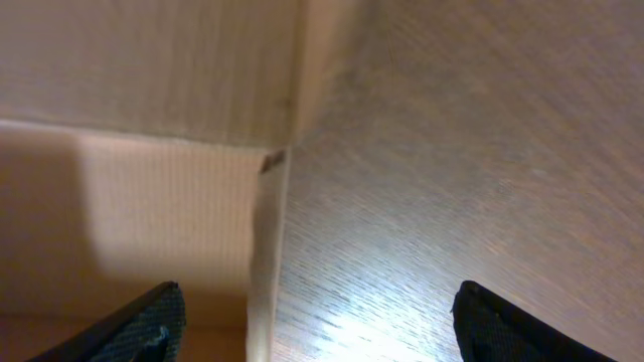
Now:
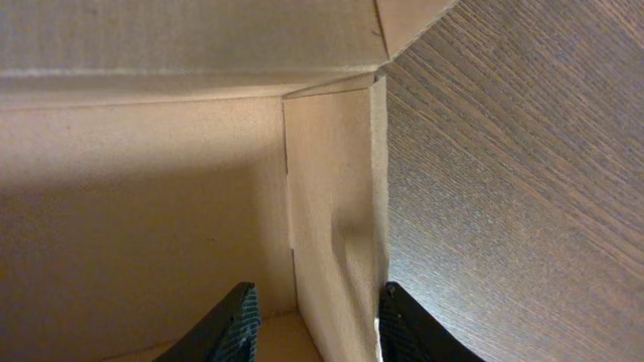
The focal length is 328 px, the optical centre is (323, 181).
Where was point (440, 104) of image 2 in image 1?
[602, 163]
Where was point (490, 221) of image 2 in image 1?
[628, 279]
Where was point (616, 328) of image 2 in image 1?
out of view
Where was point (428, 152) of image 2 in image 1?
[578, 212]
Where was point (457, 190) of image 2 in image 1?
[600, 249]
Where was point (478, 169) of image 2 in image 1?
[628, 229]
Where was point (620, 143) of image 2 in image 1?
out of view
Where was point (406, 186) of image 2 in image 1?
[548, 244]
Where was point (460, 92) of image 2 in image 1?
[628, 151]
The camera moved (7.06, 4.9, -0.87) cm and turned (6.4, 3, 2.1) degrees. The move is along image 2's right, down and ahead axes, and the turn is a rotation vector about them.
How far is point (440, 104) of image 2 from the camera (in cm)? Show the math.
Match in image 1: (602, 163)
Lens distortion: small
With the camera's turn undone = (602, 163) rotated by (-6.4, -3, -2.1) degrees = (573, 190)
Disparity in x = 573 − 440 = 133 px
Pixels from centre = 573 − 323 = 250 px
Depth = (focal length × move right − pixels from centre × move ahead) / disparity = (328 × 7.06 − 250 × (-0.87)) / 133 = (2315.68 − (-217.5)) / 133 = 2533.18 / 133 = 19.0 cm
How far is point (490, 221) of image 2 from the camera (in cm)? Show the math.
Match in image 1: (628, 279)
Lens distortion: small
With the camera's turn undone = (628, 279) rotated by (-6.4, -3, -2.1) degrees = (612, 304)
Disparity in x = 612 − 490 = 122 px
Pixels from centre = 612 − 323 = 289 px
Depth = (focal length × move right − pixels from centre × move ahead) / disparity = (328 × 7.06 − 289 × (-0.87)) / 122 = (2315.68 − (-251.43)) / 122 = 2567.11 / 122 = 21.0 cm
